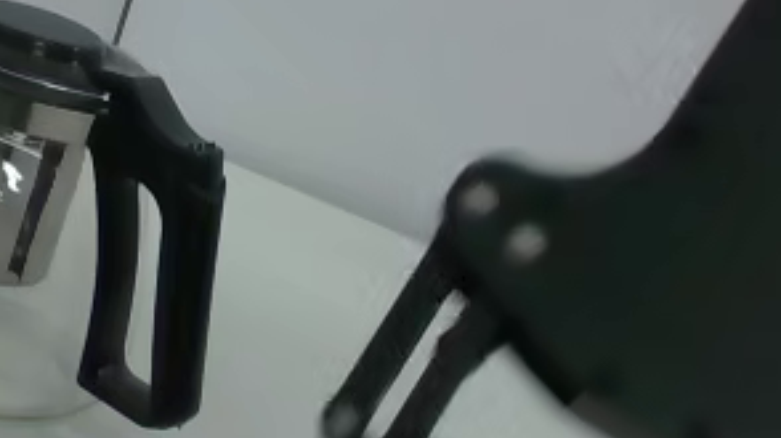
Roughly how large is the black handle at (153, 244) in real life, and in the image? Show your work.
Actual span: about 10.8 cm
Edge pixels: (147, 426), (159, 81)
Span in the image = sqrt((159 - 147)^2 + (426 - 81)^2) = 345 px
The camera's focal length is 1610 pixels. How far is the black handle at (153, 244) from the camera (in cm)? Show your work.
Depth = focal length * actual span / span in the image = 1610 * 10.8 / 345 = 50.4 cm
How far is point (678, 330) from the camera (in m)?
0.25
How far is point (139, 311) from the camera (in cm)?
55.2
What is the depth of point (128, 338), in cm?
54.9
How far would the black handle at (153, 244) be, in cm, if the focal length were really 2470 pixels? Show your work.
Depth = focal length * actual span / span in the image = 2470 * 10.8 / 345 = 77.3 cm
